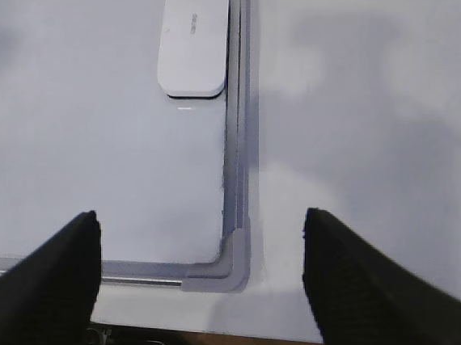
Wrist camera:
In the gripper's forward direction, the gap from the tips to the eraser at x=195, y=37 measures 11.1 inches.
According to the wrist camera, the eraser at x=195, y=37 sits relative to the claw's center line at 0.7 inches up.
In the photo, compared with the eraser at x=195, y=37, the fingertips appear lower.
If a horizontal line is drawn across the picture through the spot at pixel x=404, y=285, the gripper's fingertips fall above it.
